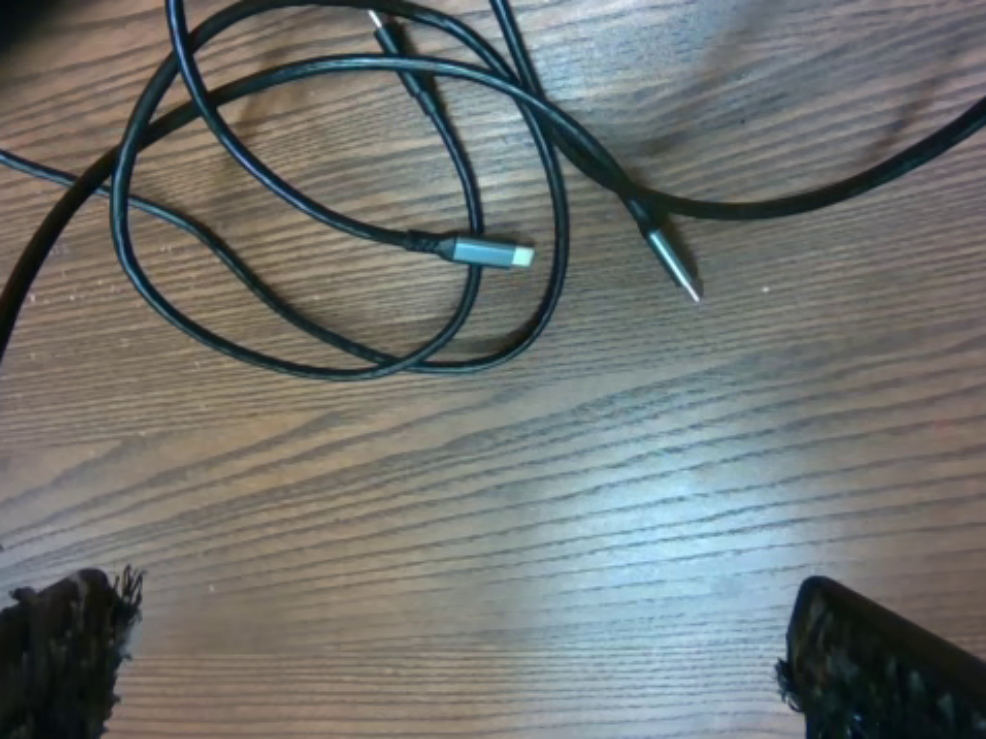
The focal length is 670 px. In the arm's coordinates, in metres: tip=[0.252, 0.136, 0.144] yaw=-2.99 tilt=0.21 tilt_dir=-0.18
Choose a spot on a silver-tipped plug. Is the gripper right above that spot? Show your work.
Silver-tipped plug: at (494, 252)
Where the gripper would land: (555, 316)
Error right in the picture: about -0.022 m
Error up in the picture: about 0.023 m
Picture right, in the arm's axes = (cos(yaw), sin(yaw)) = (cos(-2.99), sin(-2.99)) = (-0.989, -0.151)
Picture up, in the arm's axes = (-sin(yaw), cos(yaw)) = (0.151, -0.989)
Move = error right * picture right + error up * picture up = -0.022 * (-0.989, -0.151) + 0.023 * (0.151, -0.989) = (0.025, -0.019) m
New position = tip + move = (0.252, 0.136) + (0.025, -0.019) = (0.277, 0.117) m
Length of the move = sqrt(0.025^2 + (-0.019)^2) = 0.031 m
Lined up (within 0.02 m)? 0.031 >= 0.02, so no
